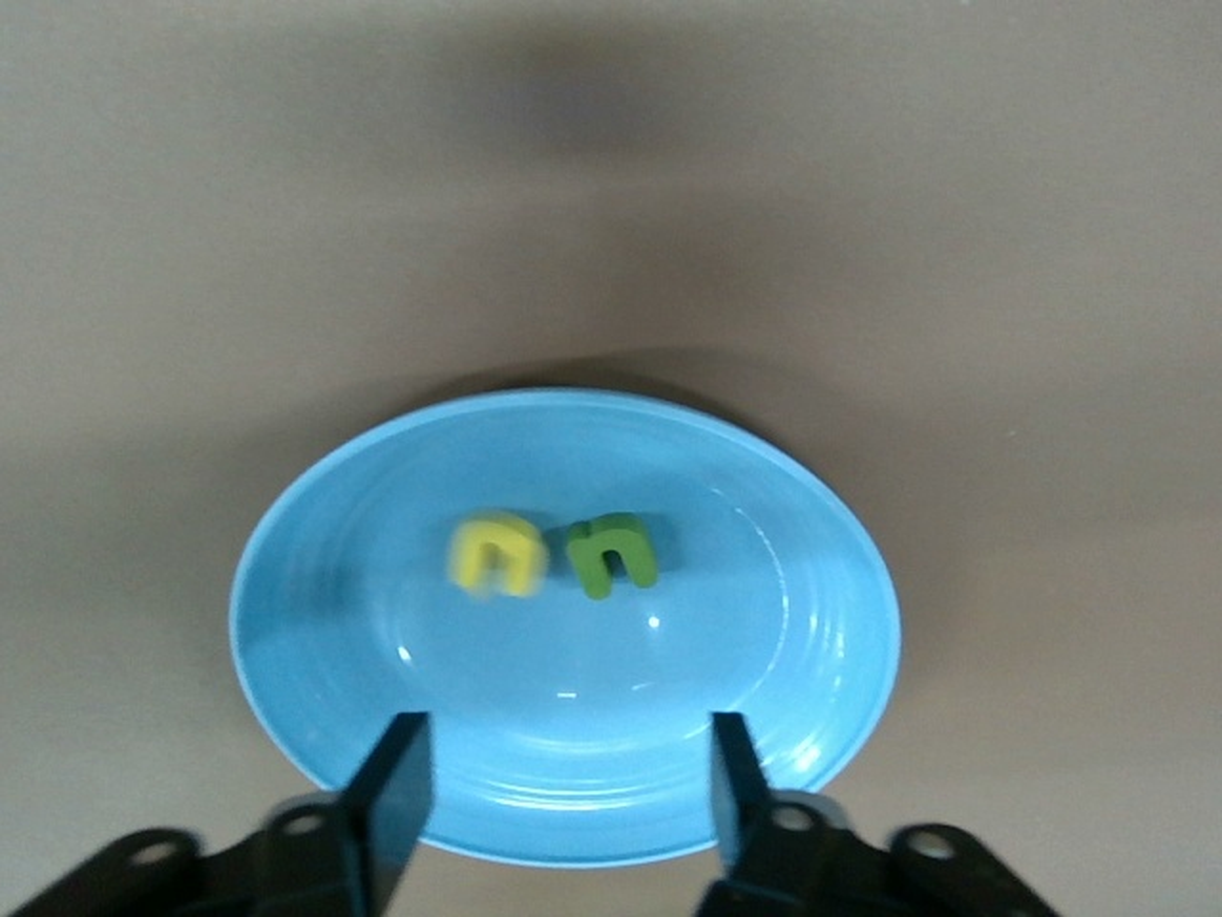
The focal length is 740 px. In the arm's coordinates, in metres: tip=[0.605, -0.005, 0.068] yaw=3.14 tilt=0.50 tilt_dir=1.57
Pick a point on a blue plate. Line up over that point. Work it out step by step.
Blue plate: pixel (306, 648)
Spot straight below the gripper: (579, 564)
Error right in the picture: about -0.085 m
Error up in the picture: about -0.028 m
Picture right, in the arm's axes = (cos(yaw), sin(yaw)) = (cos(3.14), sin(3.14)) = (-1.000, 0.002)
Picture up, in the arm's axes = (-sin(yaw), cos(yaw)) = (-0.002, -1.000)
Move = error right * picture right + error up * picture up = -0.085 * (-1.000, 0.002) + (-0.028) * (-0.002, -1.000) = (0.085, 0.028) m
Target = tip + move = (0.605, -0.005) + (0.085, 0.028) = (0.690, 0.023) m
Length of the move = sqrt(0.085^2 + 0.028^2) = 0.089 m
Lined up already (within 0.02 m)? 0.089 >= 0.02, so no
